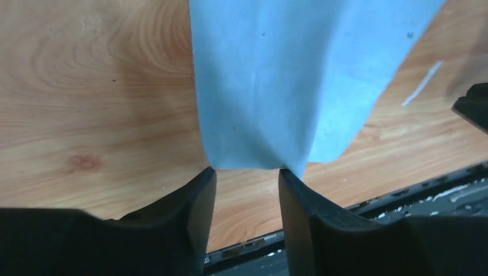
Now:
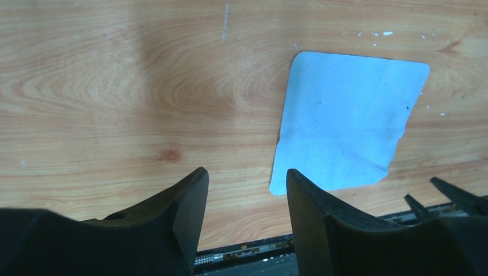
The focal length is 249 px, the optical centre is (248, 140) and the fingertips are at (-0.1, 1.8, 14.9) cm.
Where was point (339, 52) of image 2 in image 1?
out of view
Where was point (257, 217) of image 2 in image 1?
[247, 214]
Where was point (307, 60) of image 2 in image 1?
out of view
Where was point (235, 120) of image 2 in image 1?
[164, 95]
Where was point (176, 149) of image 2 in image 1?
[90, 154]
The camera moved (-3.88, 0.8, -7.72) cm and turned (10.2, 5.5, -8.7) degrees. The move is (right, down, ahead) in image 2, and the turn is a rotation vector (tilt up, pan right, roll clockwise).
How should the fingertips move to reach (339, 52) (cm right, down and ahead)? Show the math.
In image 1: out of view, so can't triangulate
Depth by eye ≈ 19.4 cm
Right of the camera = (x - centre x) · depth / focal length = (339 - 248) · 19.4 / 249 = 7.1 cm
Down from the camera = (y - centre y) · depth / focal length = (52 - 140) · 19.4 / 249 = -6.9 cm
Offset = (right, down, depth) - fingertips = (7.1, -6.9, 19.4) - (-0.1, 1.8, 14.9) = (7.2, -8.7, 4.5) cm
Would the fingertips close on that exact spot? no
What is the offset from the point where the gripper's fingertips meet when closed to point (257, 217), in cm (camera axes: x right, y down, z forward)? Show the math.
In image 1: (247, 214)
Lens distortion: small
Corrected for the turn = (247, 214) rotated by (-10.2, -5.5, 8.7) degrees = (206, 263)
Shift in x = 206 - 257 = -51 px
Pixels from centre = 206 - 248 = -42 px
Depth = (focal length · move right - pixels from centre · move ahead) / shift = (249 · (-3.88) - (-42) · (-7.72)) / (-51) = (-966.12 - 324.24) / (-51) = -1290.36 / (-51) = 25.3 cm
Right of the camera = (x - centre x) · depth / focal length = (257 - 248) · 25.3 / 249 = 0.9 cm
Down from the camera = (y - centre y) · depth / focal length = (217 - 140) · 25.3 / 249 = 7.8 cm
Offset = (right, down, depth) - fingertips = (0.9, 7.8, 25.3) - (-0.1, 1.8, 14.9) = (1.0, 6.0, 10.4) cm
Would the fingertips close on that exact spot? no
